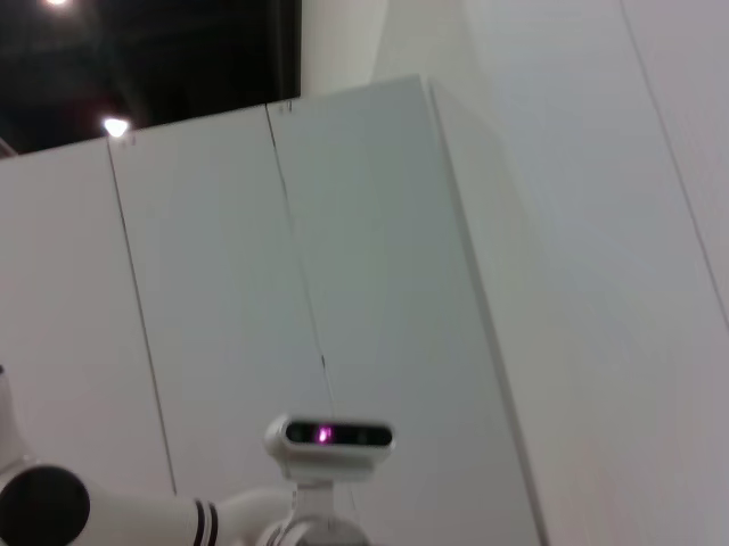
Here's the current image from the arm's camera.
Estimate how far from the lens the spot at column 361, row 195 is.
~1.281m
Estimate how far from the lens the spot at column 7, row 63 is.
~3.341m
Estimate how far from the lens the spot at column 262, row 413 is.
~1.212m
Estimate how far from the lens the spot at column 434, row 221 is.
~1.285m
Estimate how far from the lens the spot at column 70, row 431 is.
~1.178m
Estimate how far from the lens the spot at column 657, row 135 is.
~0.686m
